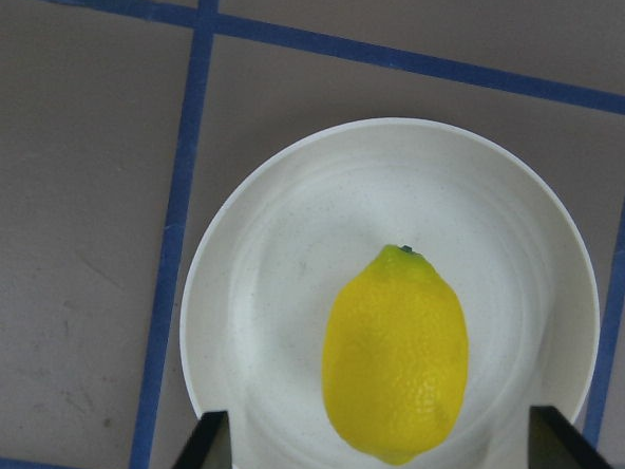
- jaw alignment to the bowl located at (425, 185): right by 1.2 in, up by 3.1 in
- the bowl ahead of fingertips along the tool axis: 3.9 in
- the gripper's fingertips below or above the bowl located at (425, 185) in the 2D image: below
